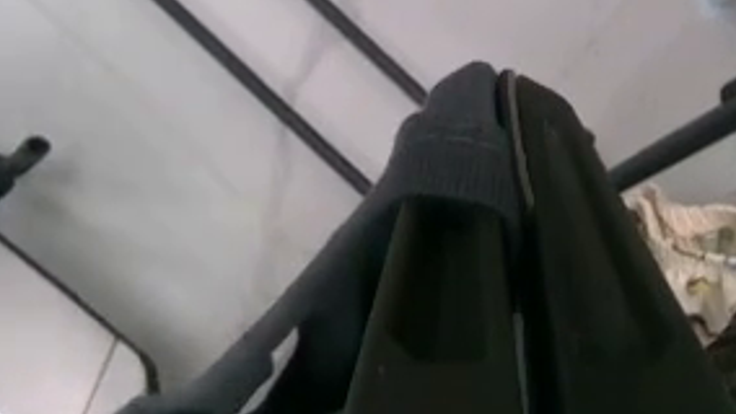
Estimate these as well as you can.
### In terms of distance to the camera, which is greater: the point at 413,68 or the point at 45,78? Tell me briefly.
The point at 413,68, by depth.

### What's the extra depth of the point at 441,34 beyond the point at 9,94? Tell me briefly.
About 18.7 centimeters further away.

### Give the depth of the point at 721,166 relative to the camera. Tell me briefly.
Somewhere near 117.6 centimeters.

### I need to know: is the point at 55,410 over 33 centimeters from the camera? Return a boolean.
True

### How far apart, point to point, are the point at 206,314 and the point at 721,166? Tell me briefly.
Around 74.5 centimeters, point to point.

### From where this photo was taken, how far away is the point at 206,314? Tell me briefly.
92.2 centimeters.

### Not the pixel distance, the real one: how far is the point at 441,34 from the point at 413,68? Tell me briefly.
~6.8 centimeters

